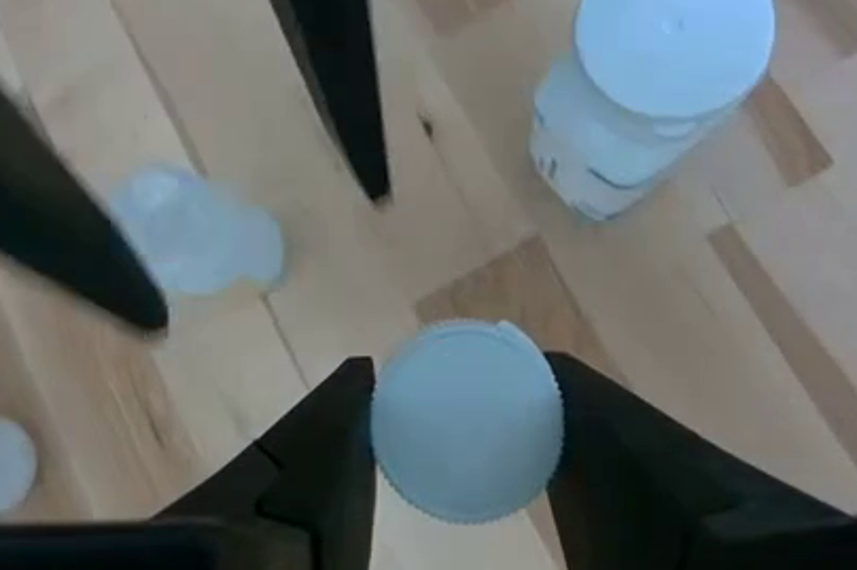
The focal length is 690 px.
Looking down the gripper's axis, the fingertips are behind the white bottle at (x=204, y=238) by seventy-one millimetres.
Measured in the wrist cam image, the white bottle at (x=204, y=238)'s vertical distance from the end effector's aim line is three millimetres up.
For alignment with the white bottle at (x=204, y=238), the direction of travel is left.
